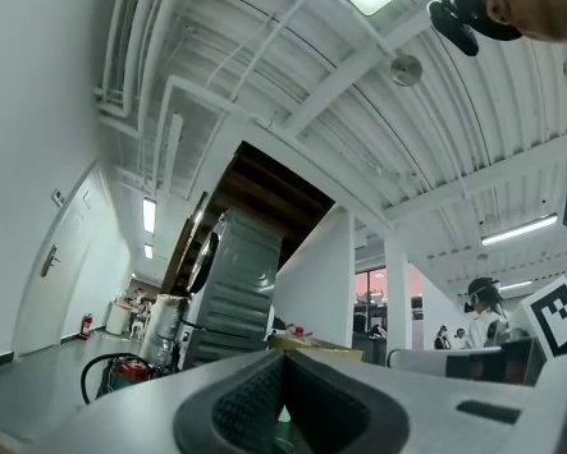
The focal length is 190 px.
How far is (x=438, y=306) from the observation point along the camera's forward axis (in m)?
4.280

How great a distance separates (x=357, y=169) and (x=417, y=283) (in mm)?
4046

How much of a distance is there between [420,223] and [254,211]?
244.9 cm

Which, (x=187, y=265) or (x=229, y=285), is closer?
(x=229, y=285)

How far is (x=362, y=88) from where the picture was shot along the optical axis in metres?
1.345

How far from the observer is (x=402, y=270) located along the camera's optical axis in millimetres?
2238

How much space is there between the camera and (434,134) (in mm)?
1493

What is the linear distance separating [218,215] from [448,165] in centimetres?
254.4

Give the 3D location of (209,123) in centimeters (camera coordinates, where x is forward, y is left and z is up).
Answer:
(170.0, 68.7, 99.3)

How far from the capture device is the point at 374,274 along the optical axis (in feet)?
13.857

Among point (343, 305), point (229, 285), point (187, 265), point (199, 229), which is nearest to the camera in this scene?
point (229, 285)

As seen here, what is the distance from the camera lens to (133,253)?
355.8 centimetres

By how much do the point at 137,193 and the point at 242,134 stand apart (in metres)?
2.144

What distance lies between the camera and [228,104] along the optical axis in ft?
4.208

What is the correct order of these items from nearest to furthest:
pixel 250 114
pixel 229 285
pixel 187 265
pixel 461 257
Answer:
pixel 229 285, pixel 250 114, pixel 187 265, pixel 461 257

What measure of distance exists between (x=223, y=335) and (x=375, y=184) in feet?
7.230

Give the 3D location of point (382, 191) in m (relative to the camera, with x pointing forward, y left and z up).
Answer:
(2.256, -1.205, 0.468)

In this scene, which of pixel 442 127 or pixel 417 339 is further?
pixel 417 339

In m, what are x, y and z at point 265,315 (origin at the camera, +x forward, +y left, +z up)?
(1.194, 0.121, -0.585)

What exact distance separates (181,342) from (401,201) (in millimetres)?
2771

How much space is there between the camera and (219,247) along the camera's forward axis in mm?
1179

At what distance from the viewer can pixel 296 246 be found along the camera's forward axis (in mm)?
2515

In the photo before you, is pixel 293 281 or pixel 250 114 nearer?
pixel 250 114
